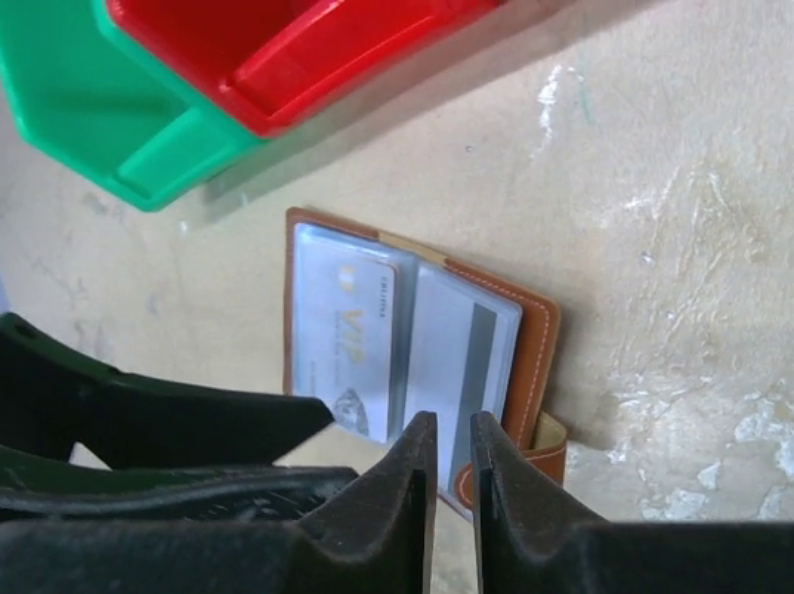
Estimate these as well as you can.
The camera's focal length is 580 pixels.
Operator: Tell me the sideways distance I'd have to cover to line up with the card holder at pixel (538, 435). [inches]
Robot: right 1.2 in
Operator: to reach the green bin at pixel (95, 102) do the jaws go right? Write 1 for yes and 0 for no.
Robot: 0
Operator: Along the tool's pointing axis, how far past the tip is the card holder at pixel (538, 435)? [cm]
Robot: around 3.3 cm
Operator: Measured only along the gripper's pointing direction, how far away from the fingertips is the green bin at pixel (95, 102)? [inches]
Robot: around 8.2 in
